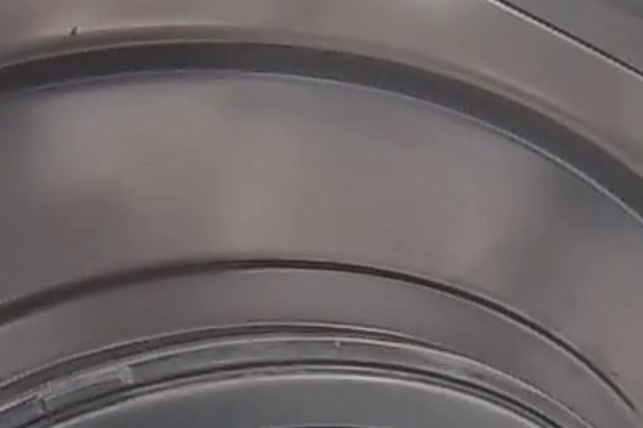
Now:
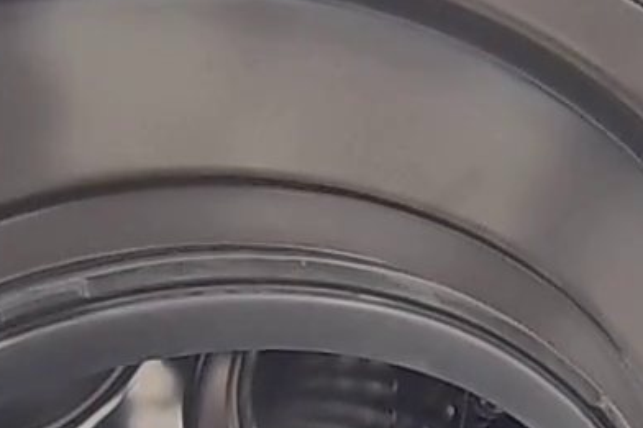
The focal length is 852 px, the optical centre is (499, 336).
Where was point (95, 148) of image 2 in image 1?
[134, 237]
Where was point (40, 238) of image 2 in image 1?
[81, 327]
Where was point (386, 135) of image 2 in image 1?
[413, 216]
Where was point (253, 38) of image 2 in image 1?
[286, 127]
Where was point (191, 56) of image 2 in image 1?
[226, 146]
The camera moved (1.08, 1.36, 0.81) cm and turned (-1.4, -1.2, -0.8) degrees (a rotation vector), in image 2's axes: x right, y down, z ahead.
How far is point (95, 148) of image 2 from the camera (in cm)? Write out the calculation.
Same point in image 1: (134, 237)
Lens distortion: too large to triangulate
Estimated depth ≈ 17.0 cm
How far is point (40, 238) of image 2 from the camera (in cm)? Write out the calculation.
Same point in image 1: (81, 327)
Lens distortion: too large to triangulate
Estimated depth ≈ 16.9 cm
